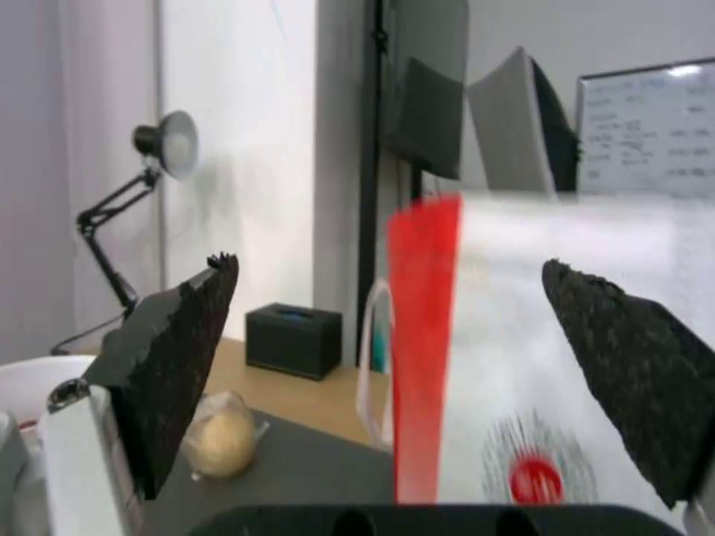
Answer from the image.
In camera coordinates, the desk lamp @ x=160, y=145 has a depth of 0.83 meters.
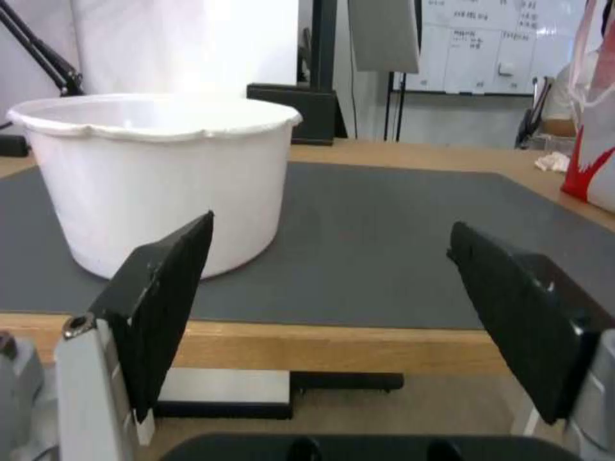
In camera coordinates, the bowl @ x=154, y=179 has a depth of 0.21 meters.
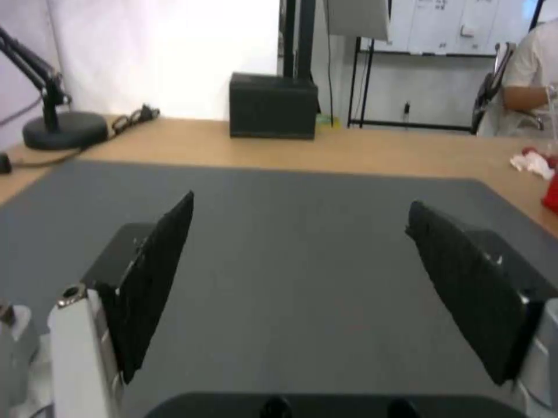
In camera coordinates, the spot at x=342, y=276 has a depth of 0.33 meters.
